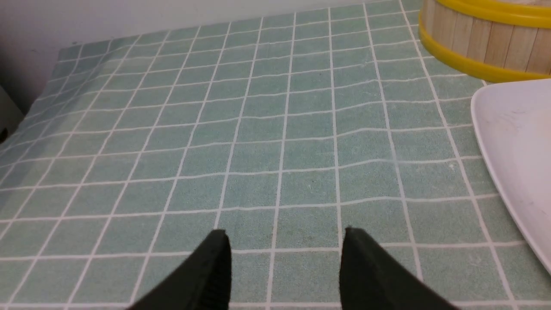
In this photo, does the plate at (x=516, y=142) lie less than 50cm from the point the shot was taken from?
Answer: Yep
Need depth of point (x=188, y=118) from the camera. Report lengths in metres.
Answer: 0.399m
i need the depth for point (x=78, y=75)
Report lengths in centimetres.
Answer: 50.5cm
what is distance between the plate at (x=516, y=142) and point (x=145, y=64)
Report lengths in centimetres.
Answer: 41.9cm
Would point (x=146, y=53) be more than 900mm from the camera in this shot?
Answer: Nope
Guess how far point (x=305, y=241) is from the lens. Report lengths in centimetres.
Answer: 26.8cm
